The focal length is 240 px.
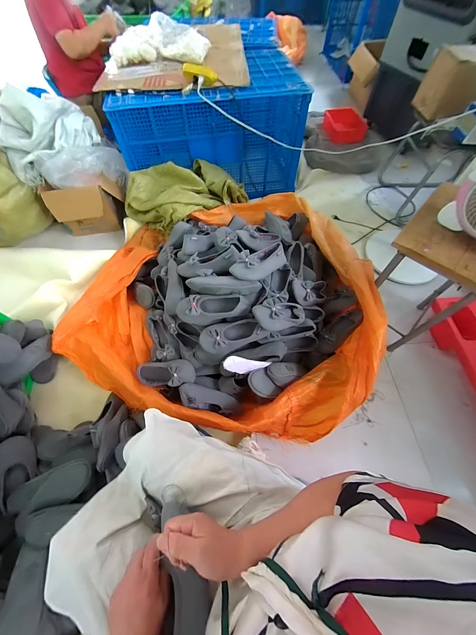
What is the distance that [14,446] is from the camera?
783mm

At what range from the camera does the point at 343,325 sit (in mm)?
909

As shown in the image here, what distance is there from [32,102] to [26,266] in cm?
75.3

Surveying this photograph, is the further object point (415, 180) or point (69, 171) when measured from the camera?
point (415, 180)

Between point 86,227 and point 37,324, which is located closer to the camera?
point 37,324

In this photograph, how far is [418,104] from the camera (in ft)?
4.307

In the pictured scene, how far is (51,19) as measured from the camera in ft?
3.940

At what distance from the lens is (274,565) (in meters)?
0.261

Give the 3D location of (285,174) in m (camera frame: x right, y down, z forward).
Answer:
(0.308, -0.928, 1.534)

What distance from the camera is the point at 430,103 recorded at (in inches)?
48.31

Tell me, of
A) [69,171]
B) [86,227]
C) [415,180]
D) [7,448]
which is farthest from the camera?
[415,180]

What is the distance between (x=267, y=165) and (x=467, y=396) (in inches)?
61.01

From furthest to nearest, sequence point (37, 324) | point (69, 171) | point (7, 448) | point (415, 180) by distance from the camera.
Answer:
point (415, 180)
point (69, 171)
point (37, 324)
point (7, 448)

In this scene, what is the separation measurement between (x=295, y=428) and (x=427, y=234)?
75.6 centimetres

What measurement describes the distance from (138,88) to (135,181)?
0.428 m

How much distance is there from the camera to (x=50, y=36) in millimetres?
1246

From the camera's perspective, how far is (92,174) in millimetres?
1150

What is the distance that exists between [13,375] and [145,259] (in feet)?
2.211

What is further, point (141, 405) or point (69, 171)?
point (69, 171)

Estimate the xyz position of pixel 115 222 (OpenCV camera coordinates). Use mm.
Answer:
(-712, -552, 1372)

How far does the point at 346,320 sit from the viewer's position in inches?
36.26

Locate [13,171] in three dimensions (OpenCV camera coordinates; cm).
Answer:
(-107.6, -69.9, 113.0)

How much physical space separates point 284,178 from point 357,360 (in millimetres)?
1313
